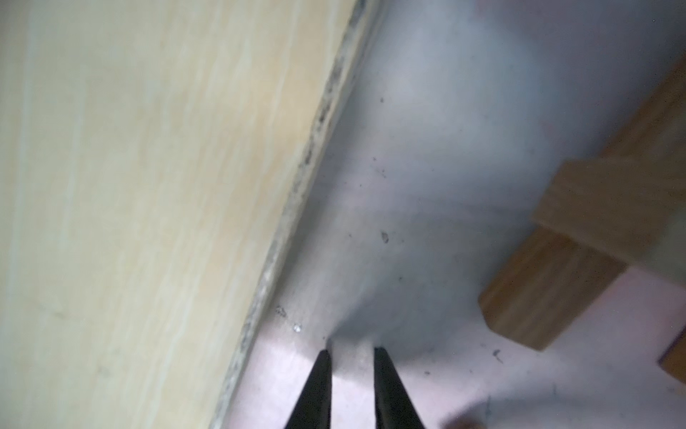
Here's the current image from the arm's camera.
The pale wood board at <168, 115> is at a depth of 7 centimeters.
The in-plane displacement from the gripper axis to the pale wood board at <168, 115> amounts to 5 centimeters left and 8 centimeters up.
